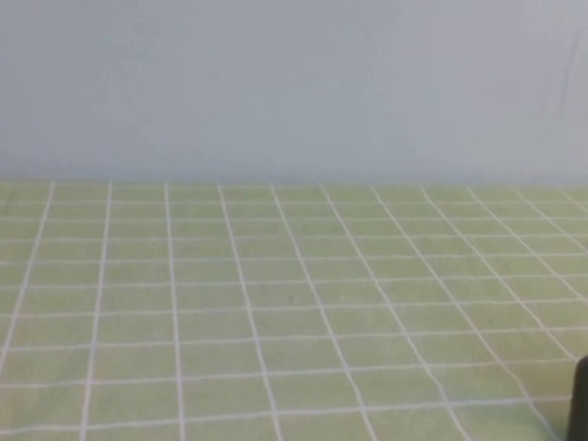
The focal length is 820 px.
What distance separates point 345,108 from point 198,34?
1) 14.8 cm 2) 62.7 cm 3) 30.5 cm
-> 1
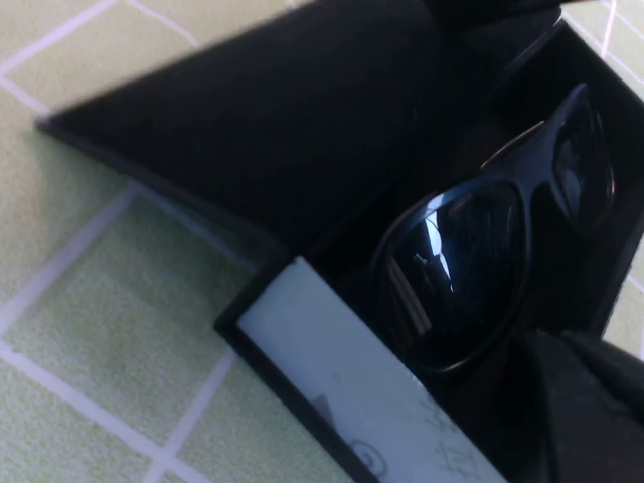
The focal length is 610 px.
What distance separates point 64,282 from point 475,270?
1) 8.8 cm 2) 25.0 cm 3) 17.6 cm 4) 12.4 cm
-> 1
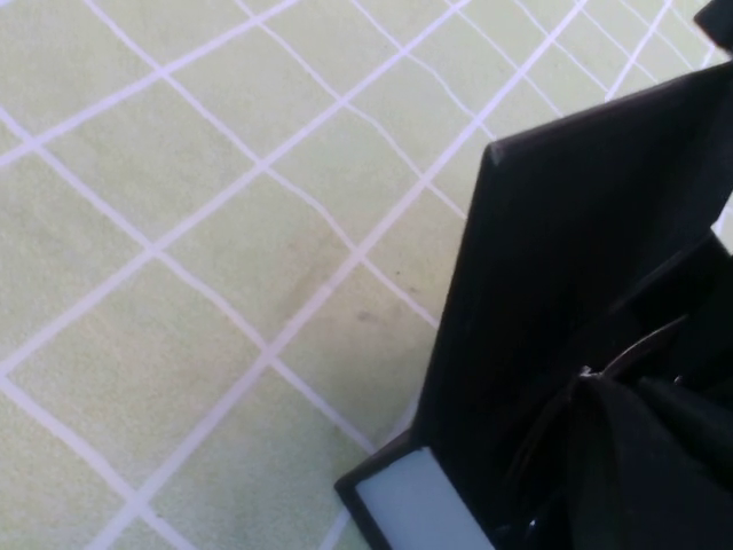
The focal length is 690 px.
What distance separates point 355,525 from point 335,503, in centimetres?
-> 0.7 cm
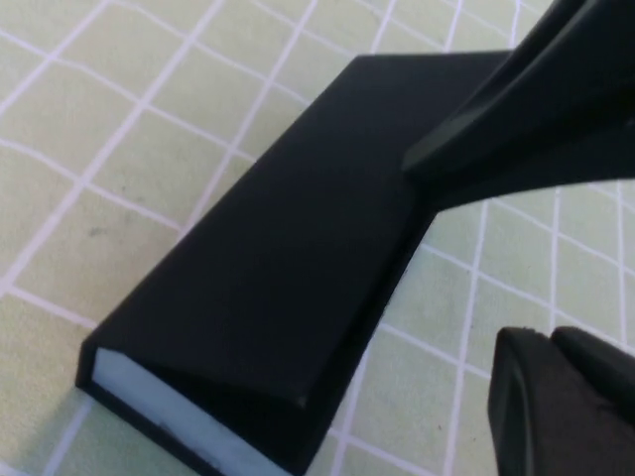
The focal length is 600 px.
What distance separates the black lid seen at 279,258 from point 617,286?
1) 19.8 cm 2) 12.4 cm
-> 1
